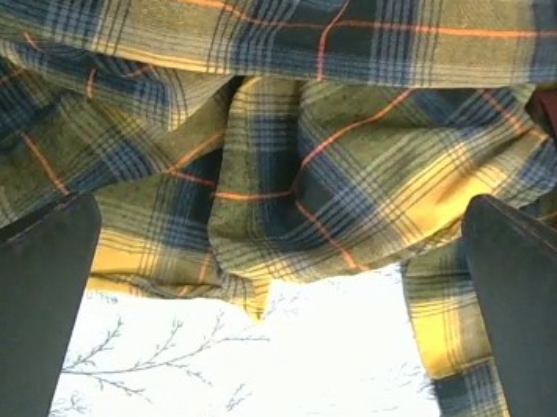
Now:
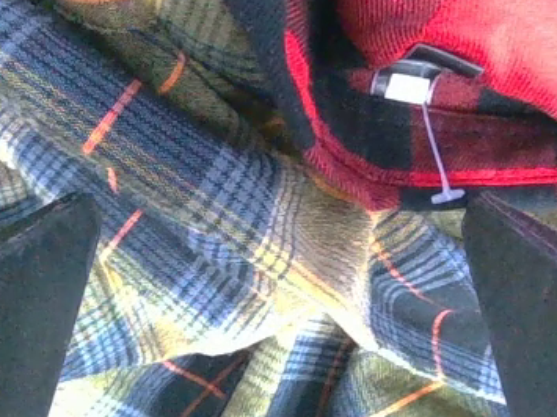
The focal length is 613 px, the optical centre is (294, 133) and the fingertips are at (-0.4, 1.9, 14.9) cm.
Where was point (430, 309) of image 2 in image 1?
[309, 34]
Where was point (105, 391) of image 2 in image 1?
[152, 208]
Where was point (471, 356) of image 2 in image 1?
[357, 58]
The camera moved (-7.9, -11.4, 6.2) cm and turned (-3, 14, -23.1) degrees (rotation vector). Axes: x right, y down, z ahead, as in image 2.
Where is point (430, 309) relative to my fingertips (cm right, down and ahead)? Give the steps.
In image 1: (309, 34)
Lens distortion: small
With the camera's turn undone = (309, 34) rotated by (3, -14, 23.1) degrees = (206, -17)
Disparity in y = -17 - 309 = -326 px
Pixels from centre = -17 - 133 = -150 px
Depth = (focal length × move down - pixels from centre × move ahead) / disparity = (613 × (-11.4) - (-150) × 6.2) / (-326) = (-6988.2 - (-930)) / (-326) = -6058.2 / (-326) = 18.6 cm
Right of the camera = (x - centre x) × depth / focal length = (430 - 294) × 18.6 / 613 = 4.1 cm
Down from the camera = (y - centre y) × depth / focal length = (309 - 133) × 18.6 / 613 = 5.3 cm
From the fingertips = (right, down, depth) - fingertips = (4.1, 5.3, 18.6) - (-0.4, 1.9, 14.9) = (4.5, 3.4, 3.7) cm
Between the fingers? no
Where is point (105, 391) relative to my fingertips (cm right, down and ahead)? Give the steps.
In image 1: (152, 208)
Lens distortion: small
With the camera's turn undone = (152, 208) rotated by (3, -14, 23.1) degrees = (-28, 83)
Disparity in y = 83 - 391 = -308 px
Pixels from centre = 83 - 133 = -50 px
Depth = (focal length × move down - pixels from centre × move ahead) / disparity = (613 × (-11.4) - (-50) × 6.2) / (-308) = (-6988.2 - (-310)) / (-308) = -6678.2 / (-308) = 21.7 cm
Right of the camera = (x - centre x) × depth / focal length = (105 - 294) × 21.7 / 613 = -6.7 cm
Down from the camera = (y - centre y) × depth / focal length = (391 - 133) × 21.7 / 613 = 9.1 cm
From the fingertips = (right, down, depth) - fingertips = (-6.7, 9.1, 21.7) - (-0.4, 1.9, 14.9) = (-6.3, 7.2, 6.8) cm
Between the fingers? no
